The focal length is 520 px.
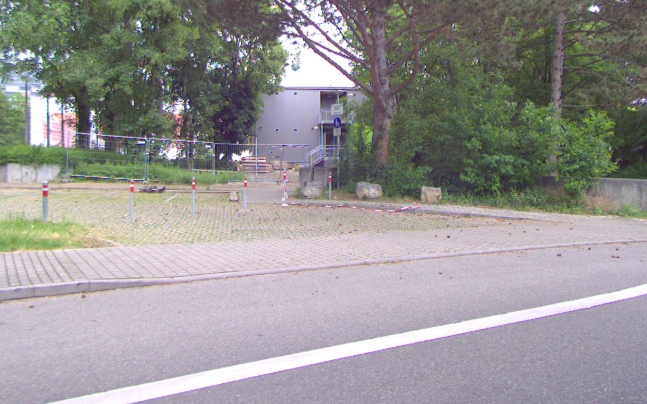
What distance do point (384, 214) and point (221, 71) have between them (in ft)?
99.0

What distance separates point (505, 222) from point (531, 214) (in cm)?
190

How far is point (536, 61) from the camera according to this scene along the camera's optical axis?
34011 mm

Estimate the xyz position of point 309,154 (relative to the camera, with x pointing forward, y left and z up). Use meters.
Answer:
(49.83, 1.37, 4.44)

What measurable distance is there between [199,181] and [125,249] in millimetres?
16070

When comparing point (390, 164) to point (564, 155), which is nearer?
point (564, 155)

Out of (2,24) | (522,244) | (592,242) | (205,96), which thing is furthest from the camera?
(205,96)

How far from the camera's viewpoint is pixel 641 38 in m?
18.0

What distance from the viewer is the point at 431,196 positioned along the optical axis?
17.1 meters

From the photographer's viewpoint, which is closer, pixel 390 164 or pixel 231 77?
pixel 390 164

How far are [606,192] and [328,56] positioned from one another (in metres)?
9.75

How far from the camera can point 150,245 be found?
27.4 ft

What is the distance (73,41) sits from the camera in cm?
2490

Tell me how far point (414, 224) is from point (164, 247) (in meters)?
6.35

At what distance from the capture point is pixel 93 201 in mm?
14353

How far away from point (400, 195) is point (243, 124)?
25.3 metres

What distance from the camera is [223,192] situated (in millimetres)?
18671

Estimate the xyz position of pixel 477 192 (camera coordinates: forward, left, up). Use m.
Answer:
(18.38, -5.25, 0.34)

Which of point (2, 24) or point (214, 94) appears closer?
point (2, 24)

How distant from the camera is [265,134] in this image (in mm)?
48930

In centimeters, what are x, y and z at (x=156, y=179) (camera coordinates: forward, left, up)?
(2329, 764, 95)

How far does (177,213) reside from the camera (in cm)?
1246

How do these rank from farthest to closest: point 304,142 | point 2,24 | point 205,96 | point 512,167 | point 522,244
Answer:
point 304,142 > point 205,96 > point 2,24 > point 512,167 > point 522,244
